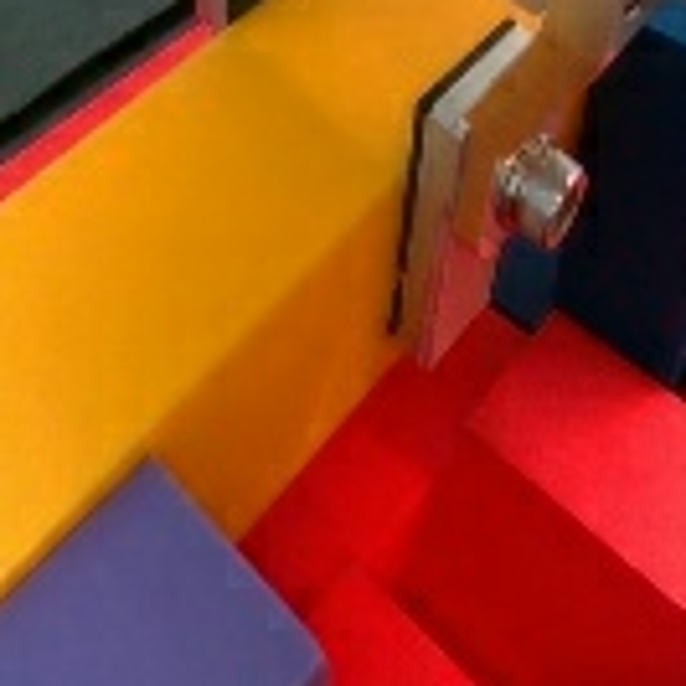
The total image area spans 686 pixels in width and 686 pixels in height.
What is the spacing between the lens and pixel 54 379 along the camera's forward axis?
0.095 meters

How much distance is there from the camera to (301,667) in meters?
0.079

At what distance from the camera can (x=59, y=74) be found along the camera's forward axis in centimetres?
32.7

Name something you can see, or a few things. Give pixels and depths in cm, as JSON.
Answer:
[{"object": "board", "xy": [585, 626], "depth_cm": 16.4}]

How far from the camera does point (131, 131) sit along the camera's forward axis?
0.385 ft

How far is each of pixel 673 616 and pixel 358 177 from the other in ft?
0.278

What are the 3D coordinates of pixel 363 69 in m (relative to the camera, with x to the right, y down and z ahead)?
(0.003, -0.032, 0.127)

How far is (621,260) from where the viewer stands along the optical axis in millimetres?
167

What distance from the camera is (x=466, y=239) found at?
115 millimetres

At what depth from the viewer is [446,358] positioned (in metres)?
0.190

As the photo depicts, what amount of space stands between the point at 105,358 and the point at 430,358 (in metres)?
0.054

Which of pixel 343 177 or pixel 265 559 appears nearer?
pixel 343 177

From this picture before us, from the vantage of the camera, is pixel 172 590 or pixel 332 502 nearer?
pixel 172 590

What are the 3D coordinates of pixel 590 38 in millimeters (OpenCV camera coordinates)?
(30, -28, 103)

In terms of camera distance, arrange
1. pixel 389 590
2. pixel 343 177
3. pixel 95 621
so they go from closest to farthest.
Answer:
1. pixel 95 621
2. pixel 343 177
3. pixel 389 590

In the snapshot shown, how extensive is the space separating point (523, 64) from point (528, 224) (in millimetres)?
16

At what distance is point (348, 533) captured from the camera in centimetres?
16.5

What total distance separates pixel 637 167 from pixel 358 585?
7.9 centimetres
